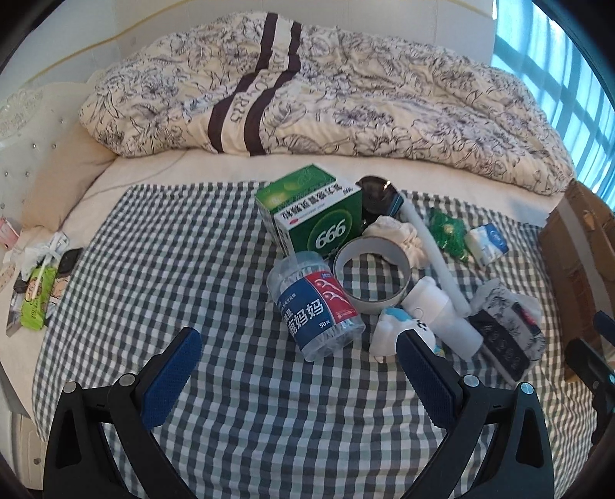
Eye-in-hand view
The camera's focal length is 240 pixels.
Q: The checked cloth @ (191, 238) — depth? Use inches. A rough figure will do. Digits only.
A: 12
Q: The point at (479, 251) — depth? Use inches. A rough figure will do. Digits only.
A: 10
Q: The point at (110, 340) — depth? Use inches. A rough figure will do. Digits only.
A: 9
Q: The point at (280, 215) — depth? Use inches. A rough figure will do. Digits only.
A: 9
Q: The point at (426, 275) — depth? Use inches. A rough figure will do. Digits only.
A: 10
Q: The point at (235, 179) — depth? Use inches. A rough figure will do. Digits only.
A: 16
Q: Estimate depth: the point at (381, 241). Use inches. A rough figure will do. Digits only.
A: 10
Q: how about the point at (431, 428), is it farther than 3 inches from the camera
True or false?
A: true
